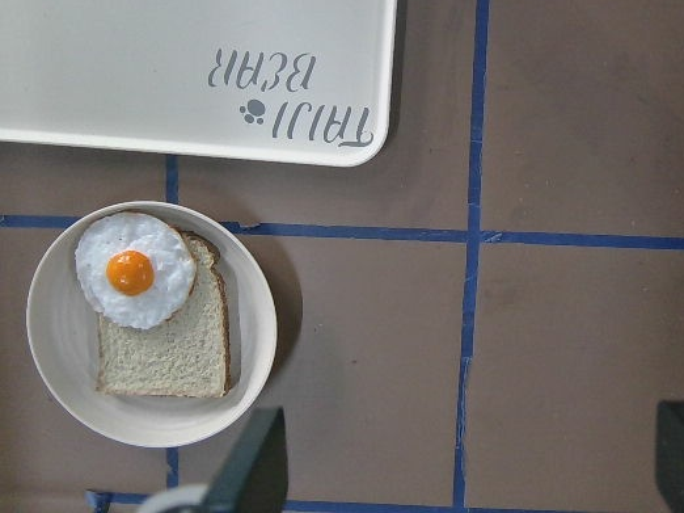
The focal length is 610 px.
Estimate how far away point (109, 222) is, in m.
0.470
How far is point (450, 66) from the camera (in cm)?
47.7
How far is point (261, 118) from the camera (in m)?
0.481
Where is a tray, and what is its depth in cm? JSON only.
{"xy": [211, 20], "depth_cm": 47.4}
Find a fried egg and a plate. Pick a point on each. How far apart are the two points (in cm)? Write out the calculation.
Fried egg: at (135, 264), depth ≈ 46.3 cm
Plate: at (59, 315), depth ≈ 49.1 cm
Gap across the image ≈ 8.7 cm
Depth gap = 49.1 − 46.3 = 2.8 cm
Total distance = √(gap across the image² + depth gap²) = √(8.7² + 2.8²) = 9.1 cm
